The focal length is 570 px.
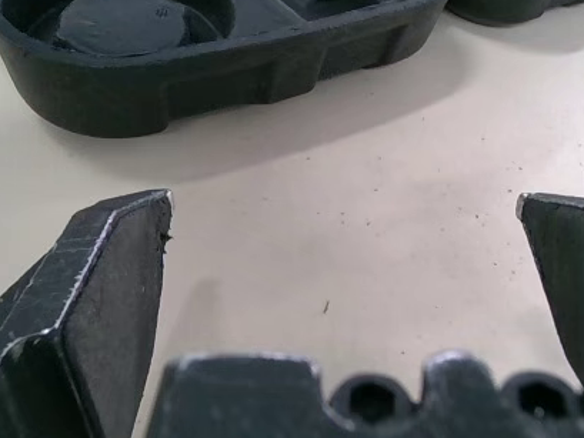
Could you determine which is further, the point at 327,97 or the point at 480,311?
the point at 327,97

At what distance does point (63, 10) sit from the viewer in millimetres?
158

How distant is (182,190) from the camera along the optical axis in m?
0.132

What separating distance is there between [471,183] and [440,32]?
0.068m

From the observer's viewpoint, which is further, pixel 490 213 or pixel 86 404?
pixel 490 213

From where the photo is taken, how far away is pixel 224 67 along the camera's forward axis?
0.130m

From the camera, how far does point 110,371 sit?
7.2 cm

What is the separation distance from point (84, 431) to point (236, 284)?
5.6cm

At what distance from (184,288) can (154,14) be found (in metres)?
0.077

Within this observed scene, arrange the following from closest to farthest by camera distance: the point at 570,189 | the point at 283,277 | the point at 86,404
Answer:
the point at 86,404 < the point at 283,277 < the point at 570,189

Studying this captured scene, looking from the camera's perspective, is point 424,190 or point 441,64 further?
point 441,64

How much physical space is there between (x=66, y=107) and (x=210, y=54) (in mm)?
36

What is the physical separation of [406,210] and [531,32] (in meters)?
0.106

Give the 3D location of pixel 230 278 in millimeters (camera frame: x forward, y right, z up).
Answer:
(120, -13, -12)

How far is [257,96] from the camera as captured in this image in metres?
0.147

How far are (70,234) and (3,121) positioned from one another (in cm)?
7.7

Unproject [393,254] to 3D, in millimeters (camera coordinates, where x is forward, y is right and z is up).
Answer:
(131, 24, -8)

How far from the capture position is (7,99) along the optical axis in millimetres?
142

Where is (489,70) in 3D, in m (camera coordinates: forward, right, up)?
(0.180, 0.065, 0.049)

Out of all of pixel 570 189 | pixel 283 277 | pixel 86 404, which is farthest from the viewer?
pixel 570 189

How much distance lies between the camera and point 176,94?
13.2 cm

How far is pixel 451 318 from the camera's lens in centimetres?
12.3

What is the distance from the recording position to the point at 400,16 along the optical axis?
148 mm
